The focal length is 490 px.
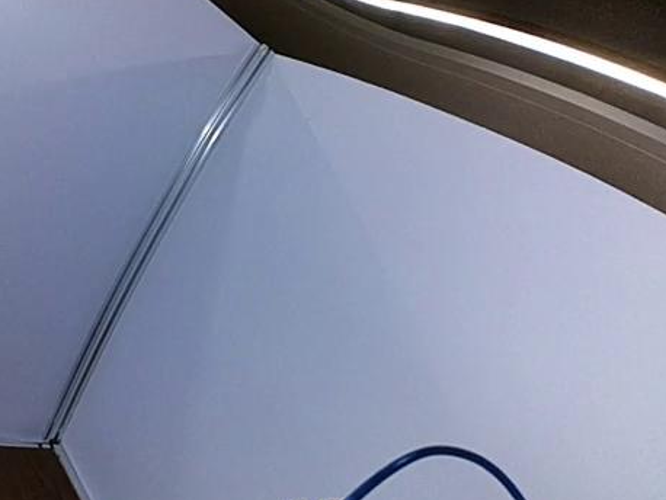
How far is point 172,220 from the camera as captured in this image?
0.908 meters

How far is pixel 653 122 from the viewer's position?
2.210m

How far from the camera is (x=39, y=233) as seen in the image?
2.425 feet

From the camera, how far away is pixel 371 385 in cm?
61.8

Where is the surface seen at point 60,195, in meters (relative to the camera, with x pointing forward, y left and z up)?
(0.738, 0.456, 0.094)

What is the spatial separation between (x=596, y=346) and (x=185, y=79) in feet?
2.494

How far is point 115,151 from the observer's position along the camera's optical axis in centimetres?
78.1

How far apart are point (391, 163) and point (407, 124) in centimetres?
6.5

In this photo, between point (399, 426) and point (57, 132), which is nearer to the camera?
point (399, 426)

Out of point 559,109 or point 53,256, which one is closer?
point 53,256

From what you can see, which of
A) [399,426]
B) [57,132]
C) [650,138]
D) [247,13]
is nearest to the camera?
[399,426]

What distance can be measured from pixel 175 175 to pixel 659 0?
2452 mm

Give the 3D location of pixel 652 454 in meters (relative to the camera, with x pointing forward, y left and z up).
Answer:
(0.424, -0.347, -0.215)

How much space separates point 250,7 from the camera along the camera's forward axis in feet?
11.142

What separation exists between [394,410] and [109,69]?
665 millimetres

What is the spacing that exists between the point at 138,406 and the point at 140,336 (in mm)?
132

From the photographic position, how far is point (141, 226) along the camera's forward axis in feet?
2.929

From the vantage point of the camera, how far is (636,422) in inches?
17.48

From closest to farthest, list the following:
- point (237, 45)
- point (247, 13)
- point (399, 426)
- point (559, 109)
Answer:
1. point (399, 426)
2. point (237, 45)
3. point (559, 109)
4. point (247, 13)

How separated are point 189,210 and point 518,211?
22.91 inches

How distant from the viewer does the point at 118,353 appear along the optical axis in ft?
2.924

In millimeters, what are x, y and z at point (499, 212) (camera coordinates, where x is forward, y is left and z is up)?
(595, -209, 47)

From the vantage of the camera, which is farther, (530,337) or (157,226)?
(157,226)
